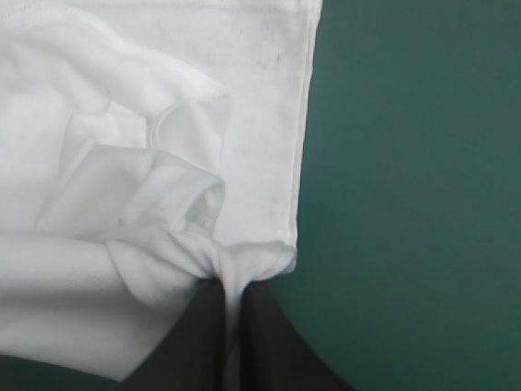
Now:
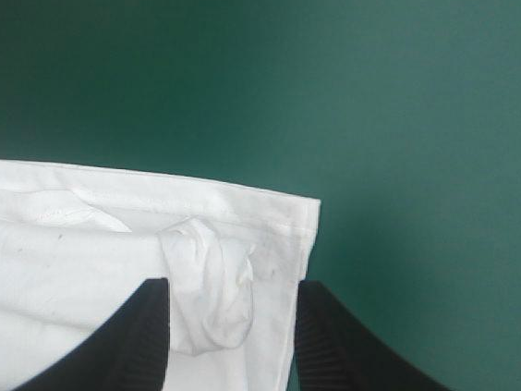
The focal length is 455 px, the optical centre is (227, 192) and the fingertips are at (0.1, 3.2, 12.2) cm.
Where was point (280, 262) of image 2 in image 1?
[286, 43]
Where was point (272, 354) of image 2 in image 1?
[283, 140]
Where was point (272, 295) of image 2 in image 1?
[278, 82]
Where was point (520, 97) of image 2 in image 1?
out of view
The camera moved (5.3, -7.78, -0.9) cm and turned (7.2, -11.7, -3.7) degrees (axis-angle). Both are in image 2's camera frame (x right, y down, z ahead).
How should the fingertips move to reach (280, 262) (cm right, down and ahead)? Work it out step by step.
In image 1: (286, 43)
Lens distortion: small
Without the rotation = (286, 43) rotated by (-7.2, 11.7, 3.7) degrees = (389, 106)
Disparity in y = 106 - 262 = -156 px
Pixels from centre = 106 - 192 = -86 px
Depth = (focal length × move down - pixels from centre × move ahead) / disparity = (455 × (-7.78) - (-86) × (-0.9)) / (-156) = (-3539.9 - 77.4) / (-156) = -3617.3 / (-156) = 23.2 cm
Right of the camera = (x - centre x) × depth / focal length = (280 - 227) × 23.2 / 455 = 2.7 cm
Down from the camera = (y - centre y) × depth / focal length = (262 - 192) × 23.2 / 455 = 3.6 cm
From the fingertips = (right, down, depth) - fingertips = (2.7, 3.6, 23.2) - (0.1, 3.2, 12.2) = (2.6, 0.4, 11.0) cm
Between the fingers? no
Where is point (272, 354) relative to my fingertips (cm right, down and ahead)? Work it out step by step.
In image 1: (283, 140)
Lens distortion: small
Without the rotation = (283, 140) rotated by (-7.2, 11.7, 3.7) degrees = (382, 203)
Disparity in y = 203 - 354 = -151 px
Pixels from centre = 203 - 192 = 11 px
Depth = (focal length × move down - pixels from centre × move ahead) / disparity = (455 × (-7.78) - 11 × (-0.9)) / (-151) = (-3539.9 - (-9.9)) / (-151) = -3530 / (-151) = 23.4 cm
Right of the camera = (x - centre x) × depth / focal length = (272 - 227) × 23.4 / 455 = 2.3 cm
Down from the camera = (y - centre y) × depth / focal length = (354 - 192) × 23.4 / 455 = 8.3 cm
From the fingertips = (right, down, depth) - fingertips = (2.3, 8.3, 23.4) - (0.1, 3.2, 12.2) = (2.2, 5.1, 11.2) cm
Between the fingers? no
